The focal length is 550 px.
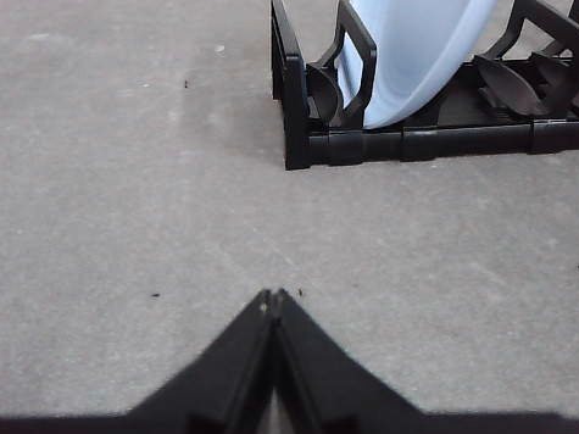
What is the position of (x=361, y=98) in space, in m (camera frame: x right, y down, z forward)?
(0.047, -0.078, 0.362)

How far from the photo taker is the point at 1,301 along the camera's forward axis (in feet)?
0.909

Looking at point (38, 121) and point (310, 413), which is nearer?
point (310, 413)

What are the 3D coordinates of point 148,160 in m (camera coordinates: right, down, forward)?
(-0.098, -0.039, 0.380)

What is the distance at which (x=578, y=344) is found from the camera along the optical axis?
26.0 cm

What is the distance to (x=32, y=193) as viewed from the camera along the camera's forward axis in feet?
1.142

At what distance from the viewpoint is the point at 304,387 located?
3.42 inches

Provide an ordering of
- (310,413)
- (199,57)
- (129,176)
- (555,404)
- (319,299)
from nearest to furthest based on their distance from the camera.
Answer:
(310,413), (555,404), (319,299), (129,176), (199,57)

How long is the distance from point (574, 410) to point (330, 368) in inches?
7.37

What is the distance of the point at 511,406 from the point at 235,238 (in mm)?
160

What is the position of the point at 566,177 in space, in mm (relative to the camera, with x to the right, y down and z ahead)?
(177, -26, 362)

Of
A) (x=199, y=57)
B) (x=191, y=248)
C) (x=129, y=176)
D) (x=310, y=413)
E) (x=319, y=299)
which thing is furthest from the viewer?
(x=199, y=57)

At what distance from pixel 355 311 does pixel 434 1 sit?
221 mm

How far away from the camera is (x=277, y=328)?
11.0 centimetres

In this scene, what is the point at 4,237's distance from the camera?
315 mm

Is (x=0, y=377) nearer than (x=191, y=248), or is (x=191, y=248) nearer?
(x=0, y=377)

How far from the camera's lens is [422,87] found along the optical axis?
323mm

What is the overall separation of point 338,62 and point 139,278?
0.804ft

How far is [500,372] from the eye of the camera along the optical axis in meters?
0.249

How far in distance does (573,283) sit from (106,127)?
0.326 metres

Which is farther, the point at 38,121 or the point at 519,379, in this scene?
the point at 38,121

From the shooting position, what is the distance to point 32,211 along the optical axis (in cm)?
33.3

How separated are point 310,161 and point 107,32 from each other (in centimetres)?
32.8
